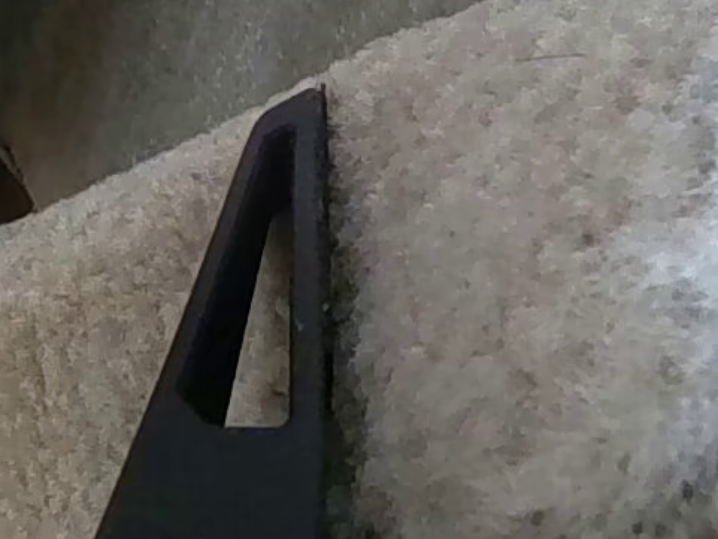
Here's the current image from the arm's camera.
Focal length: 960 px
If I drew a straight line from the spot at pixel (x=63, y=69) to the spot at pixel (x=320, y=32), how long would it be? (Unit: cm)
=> 14.7 cm.
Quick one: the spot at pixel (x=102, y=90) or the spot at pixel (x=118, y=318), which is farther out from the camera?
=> The spot at pixel (x=102, y=90).
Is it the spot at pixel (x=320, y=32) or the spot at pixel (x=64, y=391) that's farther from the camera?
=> The spot at pixel (x=320, y=32).
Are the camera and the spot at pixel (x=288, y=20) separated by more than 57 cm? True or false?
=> False.
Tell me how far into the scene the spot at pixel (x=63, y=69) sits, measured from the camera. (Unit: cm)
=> 39.6 cm.
